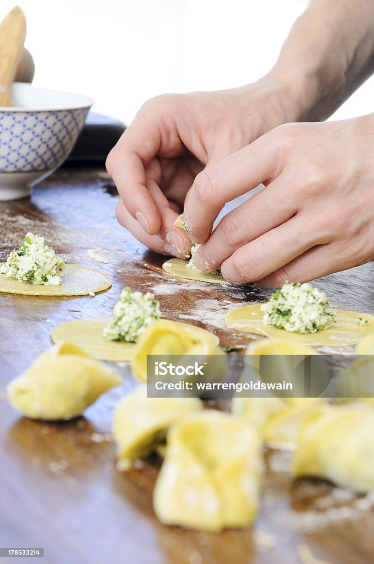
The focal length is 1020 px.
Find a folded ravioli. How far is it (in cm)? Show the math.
Pixel: (209, 473)
Opposite edges: (192, 527), (229, 414)
Size in pixels = √((229 - 192)² + (527 - 414)²) = 119 px
Actual size ≈ 3.9 cm
Distance from the camera = focal length × actual size / size in pixels = 1020 × 3.9 / 119 = 33.4 cm
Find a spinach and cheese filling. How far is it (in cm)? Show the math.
Pixel: (299, 309)
Opposite edges: (261, 305), (335, 312)
Size in pixels = √((335 - 261)² + (312 - 305)²) = 74 px
Actual size ≈ 3.5 cm
Distance from the camera = focal length × actual size / size in pixels = 1020 × 3.5 / 74 = 48.2 cm
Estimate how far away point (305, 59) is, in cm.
62.3
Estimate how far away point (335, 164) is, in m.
0.483
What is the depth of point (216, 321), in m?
0.484
